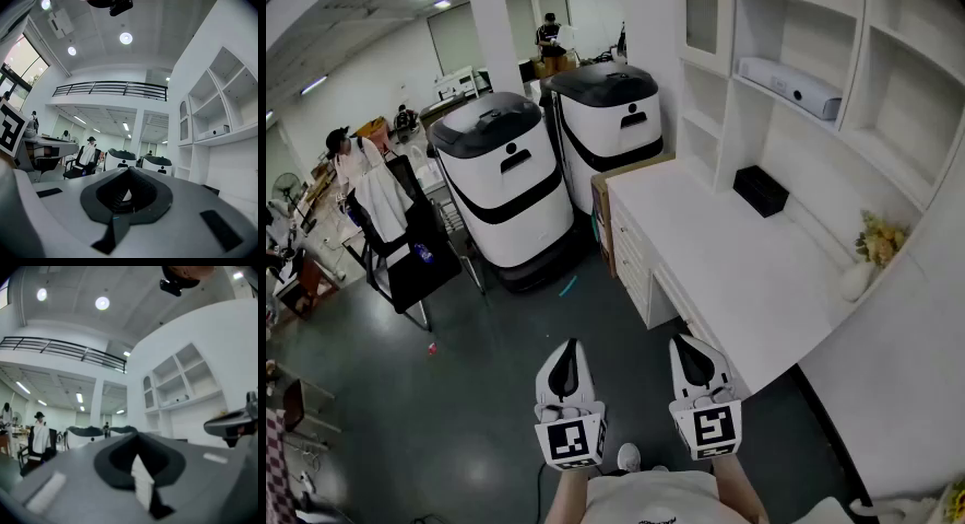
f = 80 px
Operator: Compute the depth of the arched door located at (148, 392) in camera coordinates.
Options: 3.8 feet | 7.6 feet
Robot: 3.8 feet
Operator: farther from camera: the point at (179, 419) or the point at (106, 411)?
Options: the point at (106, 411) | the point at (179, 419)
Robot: the point at (106, 411)
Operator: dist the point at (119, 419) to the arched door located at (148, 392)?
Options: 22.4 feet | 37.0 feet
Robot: 22.4 feet
